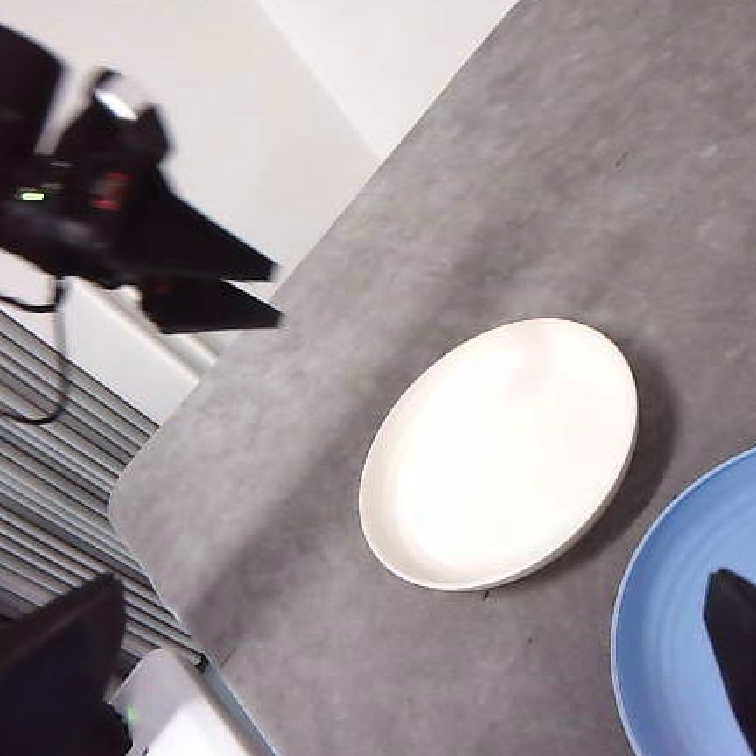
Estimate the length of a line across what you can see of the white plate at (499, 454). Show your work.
Physical span: about 19.3 cm
Edge pixels: (388, 568), (613, 343)
Span in the image = sqrt((613 - 388)^2 + (568 - 343)^2) = 318 px
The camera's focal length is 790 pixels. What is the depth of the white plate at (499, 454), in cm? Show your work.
Distance = focal length * physical span / span in the image = 790 * 19.3 / 318 = 47.9 cm
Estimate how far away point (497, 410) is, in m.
0.533
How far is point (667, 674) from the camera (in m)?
0.358
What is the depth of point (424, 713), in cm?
43.8
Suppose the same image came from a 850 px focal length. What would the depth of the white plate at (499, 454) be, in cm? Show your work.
Distance = focal length * physical span / span in the image = 850 * 19.3 / 318 = 51.6 cm
